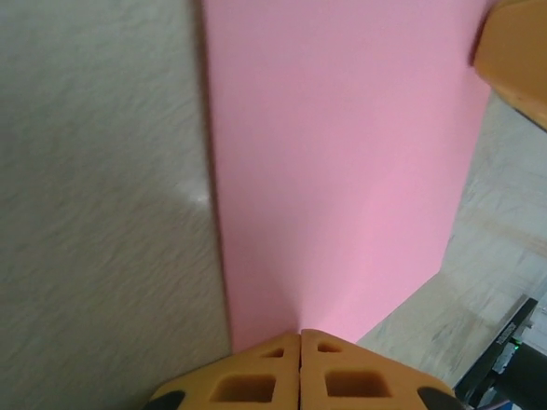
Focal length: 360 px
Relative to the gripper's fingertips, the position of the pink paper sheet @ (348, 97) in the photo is higher.
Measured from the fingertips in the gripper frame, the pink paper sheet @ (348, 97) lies 1.0 cm to the right, 6.1 cm up and 0.3 cm forward.
